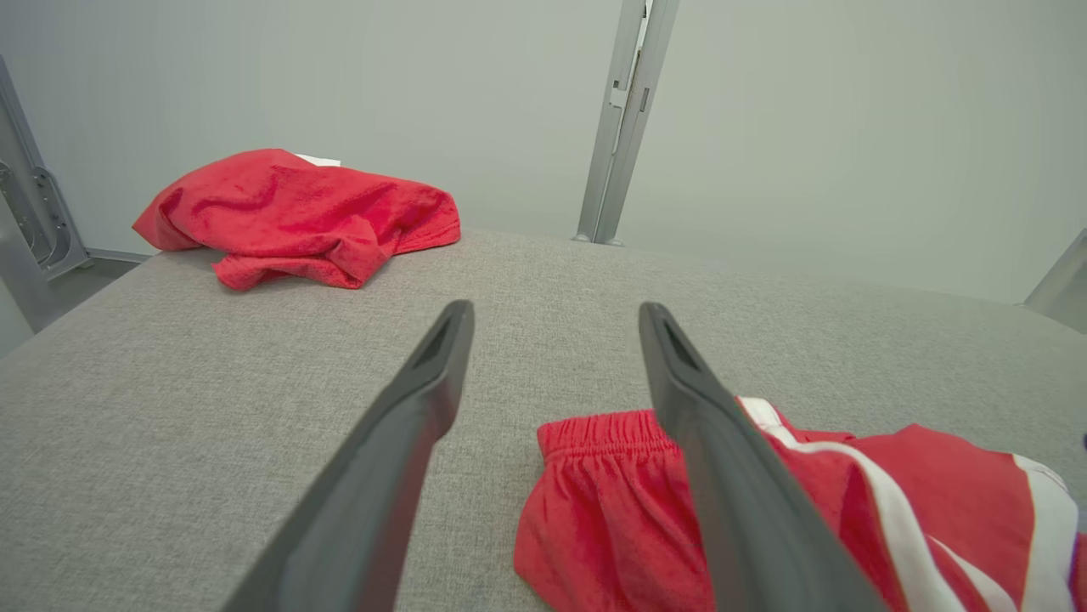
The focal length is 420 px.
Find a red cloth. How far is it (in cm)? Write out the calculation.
Location: (303, 219)
Edges: (136, 221), (458, 217)
Size in the image = sqrt((458 - 136)**2 + (221 - 217)**2) = 322 px
Real size ~ 27.5 cm
Distance = focal length * real size / size in the image = 420 * 27.5 / 322 = 35.9 cm
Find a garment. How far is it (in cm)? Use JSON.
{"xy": [953, 515], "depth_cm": 17.3}
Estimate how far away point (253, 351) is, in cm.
24.7
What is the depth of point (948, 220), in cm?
76.1
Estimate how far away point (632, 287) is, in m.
0.367
